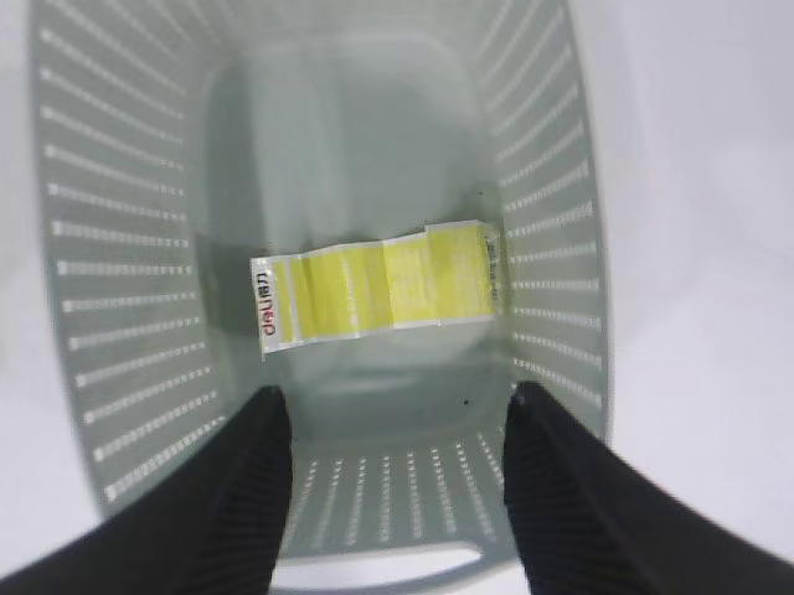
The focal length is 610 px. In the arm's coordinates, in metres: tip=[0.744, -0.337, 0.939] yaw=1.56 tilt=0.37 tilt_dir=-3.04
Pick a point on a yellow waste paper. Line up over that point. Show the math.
Yellow waste paper: at (379, 293)
Spot straight below the gripper: (401, 316)
Error right in the picture: about -0.009 m
Error up in the picture: about 0.010 m
Picture right, in the arm's axes = (cos(yaw), sin(yaw)) = (cos(1.56), sin(1.56)) = (0.011, 1.000)
Picture up, in the arm's axes = (-sin(yaw), cos(yaw)) = (-1.000, 0.011)
Move = error right * picture right + error up * picture up = -0.009 * (0.011, 1.000) + 0.010 * (-1.000, 0.011) = (-0.010, -0.009) m
Goal = tip + move = (0.744, -0.337) + (-0.010, -0.009) = (0.734, -0.346) m
Distance to move = sqrt((-0.010)^2 + (-0.009)^2) = 0.013 m
Lined up already (within 0.02 m)? 0.013 < 0.02, so yes
